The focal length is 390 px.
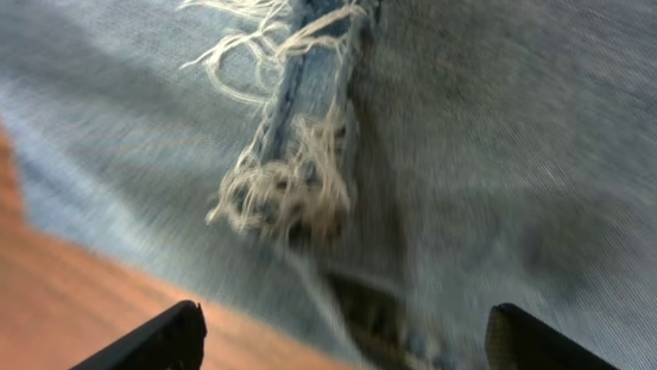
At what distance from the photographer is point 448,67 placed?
0.111m

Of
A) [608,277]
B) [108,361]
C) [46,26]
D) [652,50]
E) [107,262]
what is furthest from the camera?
[107,262]

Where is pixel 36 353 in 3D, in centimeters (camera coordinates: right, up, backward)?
(-15.9, -9.2, -21.6)

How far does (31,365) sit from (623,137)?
11.73 inches

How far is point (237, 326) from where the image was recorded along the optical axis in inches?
6.68

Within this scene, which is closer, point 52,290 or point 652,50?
point 652,50

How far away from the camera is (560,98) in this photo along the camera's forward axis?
0.106m

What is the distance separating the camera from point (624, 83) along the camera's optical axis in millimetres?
100

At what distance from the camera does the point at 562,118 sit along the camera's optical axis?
0.107 metres

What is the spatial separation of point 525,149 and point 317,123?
2.52 inches

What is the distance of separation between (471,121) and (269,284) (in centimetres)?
8.5

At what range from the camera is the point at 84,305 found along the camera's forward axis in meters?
0.192

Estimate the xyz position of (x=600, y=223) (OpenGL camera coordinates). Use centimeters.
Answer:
(8.4, -1.2, -11.4)

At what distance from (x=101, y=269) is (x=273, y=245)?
9.9cm

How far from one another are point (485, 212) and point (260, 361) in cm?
11.8

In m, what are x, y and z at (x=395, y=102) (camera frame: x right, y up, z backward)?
(0.021, 0.025, -0.118)

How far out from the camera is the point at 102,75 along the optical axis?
140 mm

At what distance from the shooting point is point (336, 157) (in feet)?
0.405

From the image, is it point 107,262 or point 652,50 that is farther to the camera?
point 107,262

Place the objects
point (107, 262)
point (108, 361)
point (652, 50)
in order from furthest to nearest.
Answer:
point (107, 262), point (652, 50), point (108, 361)

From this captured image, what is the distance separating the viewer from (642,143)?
0.104 meters

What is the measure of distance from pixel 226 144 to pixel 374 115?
0.171 feet

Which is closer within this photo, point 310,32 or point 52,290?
point 310,32
